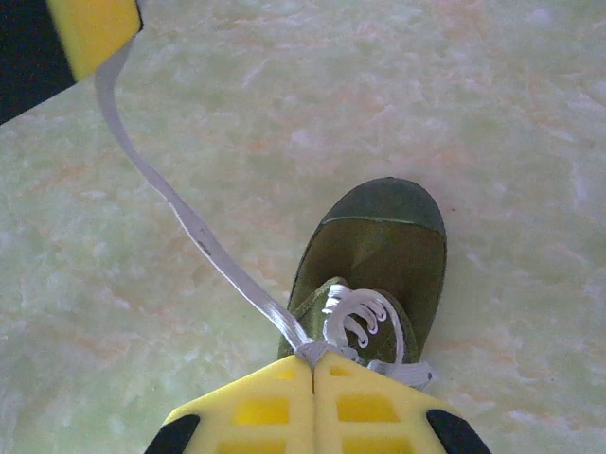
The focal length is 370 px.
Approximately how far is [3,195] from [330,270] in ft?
1.242

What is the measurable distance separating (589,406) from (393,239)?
0.163 meters

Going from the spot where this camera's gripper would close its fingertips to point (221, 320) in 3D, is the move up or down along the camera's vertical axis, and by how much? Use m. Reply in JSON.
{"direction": "down", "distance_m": 0.039}

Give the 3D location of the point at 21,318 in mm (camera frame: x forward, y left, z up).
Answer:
(340, 265, -85)

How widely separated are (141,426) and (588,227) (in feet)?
1.222

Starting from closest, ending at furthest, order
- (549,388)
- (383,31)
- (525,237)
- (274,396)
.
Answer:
(274,396) → (549,388) → (525,237) → (383,31)

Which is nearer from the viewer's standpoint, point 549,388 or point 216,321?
point 549,388

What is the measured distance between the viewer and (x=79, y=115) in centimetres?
41.6

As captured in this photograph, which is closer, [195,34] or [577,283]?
[577,283]

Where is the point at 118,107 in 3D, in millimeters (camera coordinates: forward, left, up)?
(409, 209, 134)

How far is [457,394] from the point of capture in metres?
0.251

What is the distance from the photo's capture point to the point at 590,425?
23.1 centimetres

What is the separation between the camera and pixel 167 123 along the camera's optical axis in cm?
38.6

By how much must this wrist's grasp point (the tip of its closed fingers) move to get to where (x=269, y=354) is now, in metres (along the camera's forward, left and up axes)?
(0.192, 0.030, -0.062)

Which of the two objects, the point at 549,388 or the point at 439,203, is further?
the point at 439,203

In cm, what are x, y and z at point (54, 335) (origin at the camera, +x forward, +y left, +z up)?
(32.7, 22.5, -9.7)

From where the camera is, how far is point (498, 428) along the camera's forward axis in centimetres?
24.0

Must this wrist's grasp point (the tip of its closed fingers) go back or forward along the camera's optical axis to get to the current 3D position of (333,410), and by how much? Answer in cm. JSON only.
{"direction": "back", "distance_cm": 2.6}

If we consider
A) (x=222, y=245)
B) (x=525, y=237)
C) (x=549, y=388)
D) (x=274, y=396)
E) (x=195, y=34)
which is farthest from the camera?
(x=195, y=34)

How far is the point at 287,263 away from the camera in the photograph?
307 mm

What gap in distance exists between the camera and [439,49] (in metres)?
0.351

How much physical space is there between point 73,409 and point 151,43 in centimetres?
39.3

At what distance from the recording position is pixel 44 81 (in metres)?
0.127

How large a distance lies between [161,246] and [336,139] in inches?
7.40

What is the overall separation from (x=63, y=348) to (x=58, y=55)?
0.942 ft

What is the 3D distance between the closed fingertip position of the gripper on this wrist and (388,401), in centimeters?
2.7

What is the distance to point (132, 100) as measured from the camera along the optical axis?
408mm
